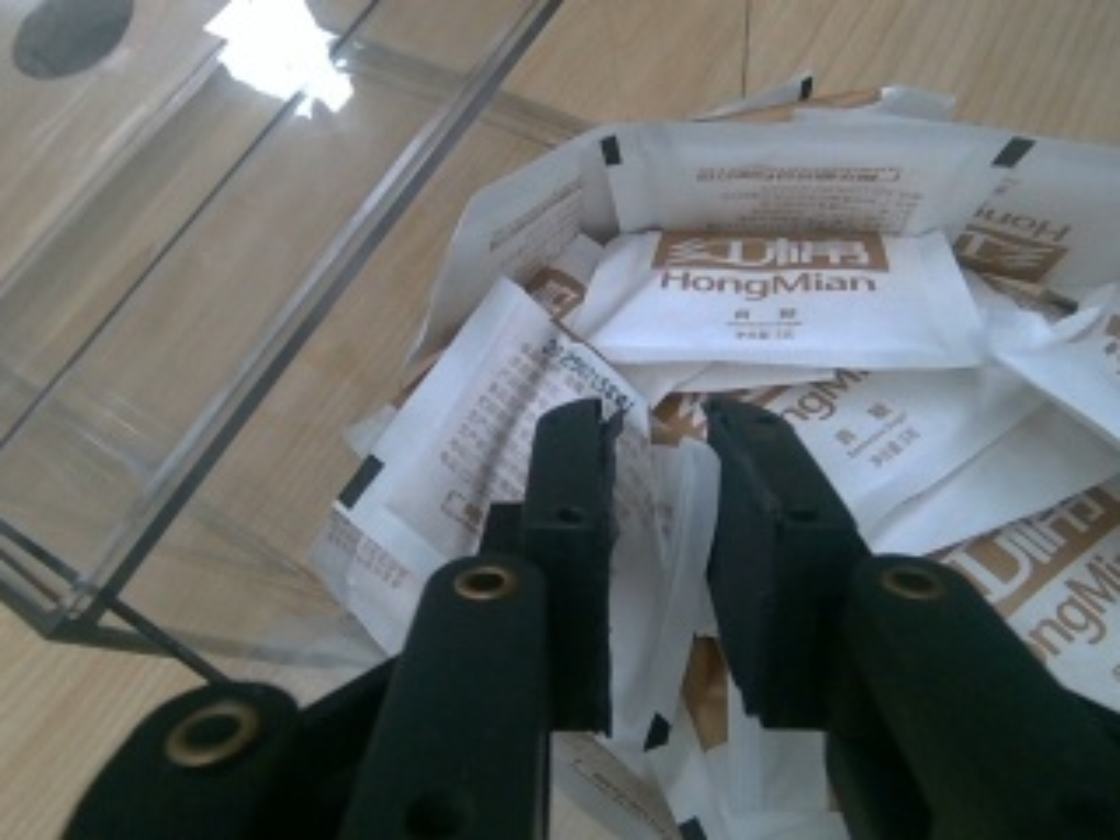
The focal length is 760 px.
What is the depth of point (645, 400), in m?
0.12
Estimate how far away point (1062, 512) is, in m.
0.12
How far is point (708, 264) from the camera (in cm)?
14.3
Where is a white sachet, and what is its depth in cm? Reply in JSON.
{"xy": [831, 299], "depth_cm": 13.0}
